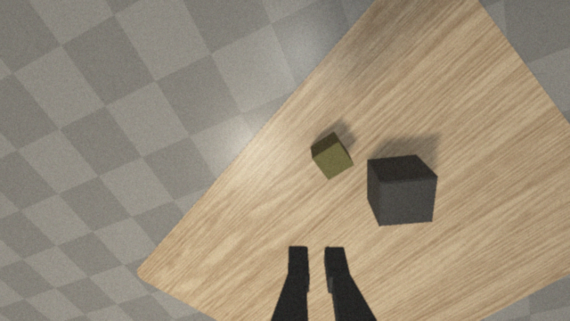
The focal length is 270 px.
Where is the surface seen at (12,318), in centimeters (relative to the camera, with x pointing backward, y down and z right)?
(-36.9, 21.4, -36.8)

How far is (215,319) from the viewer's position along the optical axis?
358mm

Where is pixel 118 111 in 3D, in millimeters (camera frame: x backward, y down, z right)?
(-239, -43, -146)

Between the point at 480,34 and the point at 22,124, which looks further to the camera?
the point at 22,124

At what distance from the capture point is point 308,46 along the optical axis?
0.212 m

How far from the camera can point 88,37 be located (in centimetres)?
21.3

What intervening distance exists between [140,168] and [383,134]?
0.754 feet

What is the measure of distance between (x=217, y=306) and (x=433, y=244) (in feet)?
0.878

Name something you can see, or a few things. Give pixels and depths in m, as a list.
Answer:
- block (330, 156): 0.224 m

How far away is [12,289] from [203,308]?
240 mm

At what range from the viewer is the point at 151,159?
25.9cm

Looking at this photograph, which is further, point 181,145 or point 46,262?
point 46,262

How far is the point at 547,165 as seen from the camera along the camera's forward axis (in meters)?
0.250

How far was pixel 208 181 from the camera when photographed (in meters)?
0.268

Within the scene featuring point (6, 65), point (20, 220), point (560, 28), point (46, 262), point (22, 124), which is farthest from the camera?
point (46, 262)

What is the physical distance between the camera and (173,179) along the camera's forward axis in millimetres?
268

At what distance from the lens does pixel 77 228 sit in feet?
0.977

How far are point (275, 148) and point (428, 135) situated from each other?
136 mm
